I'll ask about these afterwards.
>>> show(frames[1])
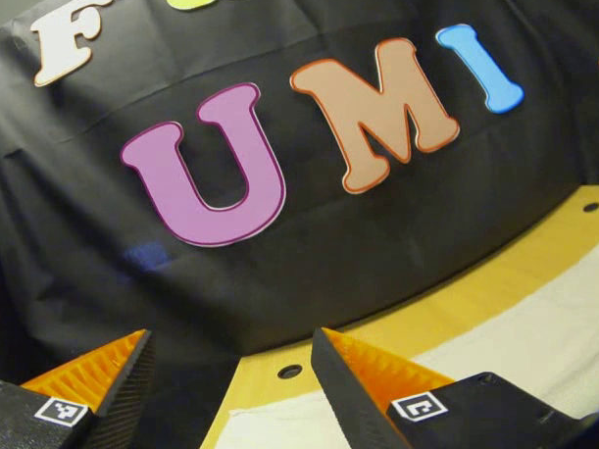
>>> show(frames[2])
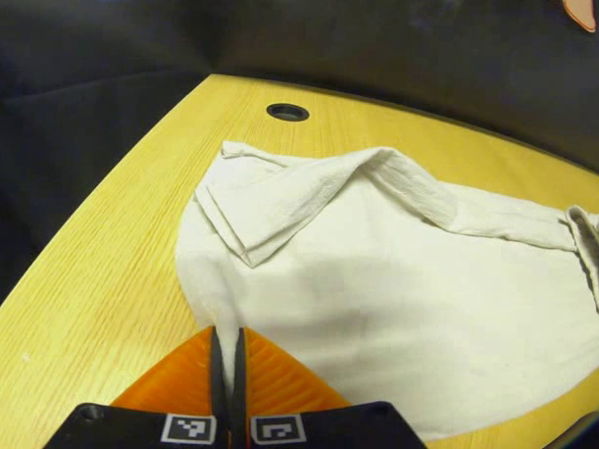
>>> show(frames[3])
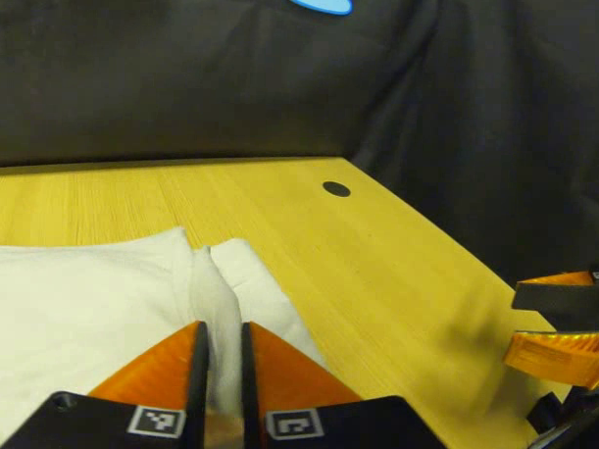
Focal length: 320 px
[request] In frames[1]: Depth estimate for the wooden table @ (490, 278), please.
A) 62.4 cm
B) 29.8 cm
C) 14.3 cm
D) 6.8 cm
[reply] A) 62.4 cm
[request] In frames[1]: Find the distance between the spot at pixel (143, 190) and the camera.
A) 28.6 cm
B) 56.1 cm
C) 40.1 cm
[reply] B) 56.1 cm
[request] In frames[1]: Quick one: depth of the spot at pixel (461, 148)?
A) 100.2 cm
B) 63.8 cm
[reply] B) 63.8 cm
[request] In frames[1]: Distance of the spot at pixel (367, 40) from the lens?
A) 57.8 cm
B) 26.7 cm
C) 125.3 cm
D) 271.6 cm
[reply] A) 57.8 cm
